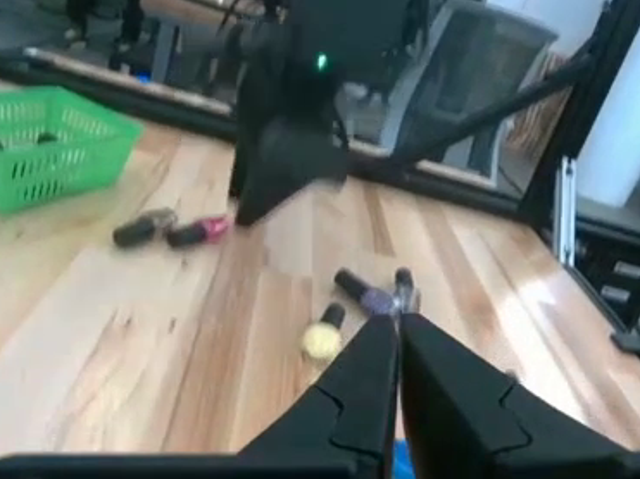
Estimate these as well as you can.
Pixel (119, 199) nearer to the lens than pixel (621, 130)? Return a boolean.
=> true
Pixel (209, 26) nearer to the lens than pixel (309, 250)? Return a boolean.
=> false
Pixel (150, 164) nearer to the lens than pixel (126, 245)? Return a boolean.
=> false
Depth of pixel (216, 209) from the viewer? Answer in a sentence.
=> Measured from the camera, pixel (216, 209) is 54.8 cm away.
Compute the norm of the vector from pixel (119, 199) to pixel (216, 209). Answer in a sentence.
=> From pixel (119, 199) to pixel (216, 209) it is 8.8 cm.
